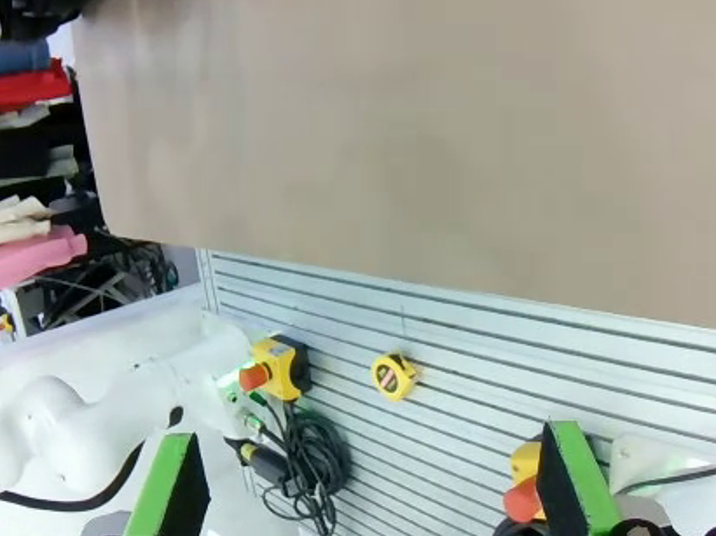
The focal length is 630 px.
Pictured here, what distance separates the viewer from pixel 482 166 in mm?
468

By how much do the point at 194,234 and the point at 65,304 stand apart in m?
3.195

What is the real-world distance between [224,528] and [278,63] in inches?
38.35

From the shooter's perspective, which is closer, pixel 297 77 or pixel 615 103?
pixel 615 103

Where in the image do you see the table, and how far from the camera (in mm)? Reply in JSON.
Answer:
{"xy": [537, 56], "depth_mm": 406}

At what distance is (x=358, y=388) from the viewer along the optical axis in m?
0.898

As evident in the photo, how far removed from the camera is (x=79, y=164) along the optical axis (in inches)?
74.21

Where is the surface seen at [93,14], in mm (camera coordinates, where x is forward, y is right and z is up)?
(922, -437, 416)

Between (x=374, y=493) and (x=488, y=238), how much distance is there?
59.6 centimetres

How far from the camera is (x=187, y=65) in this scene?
740 mm

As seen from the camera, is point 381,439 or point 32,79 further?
point 32,79

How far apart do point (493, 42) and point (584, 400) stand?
378mm

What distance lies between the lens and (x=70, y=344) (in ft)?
6.383

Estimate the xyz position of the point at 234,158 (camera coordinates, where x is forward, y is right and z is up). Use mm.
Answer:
(713, -142, 127)

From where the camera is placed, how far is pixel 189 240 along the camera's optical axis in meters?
0.858

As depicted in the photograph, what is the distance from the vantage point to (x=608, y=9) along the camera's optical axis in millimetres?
357

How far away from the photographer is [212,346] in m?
1.053

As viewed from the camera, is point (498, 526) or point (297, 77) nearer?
point (297, 77)
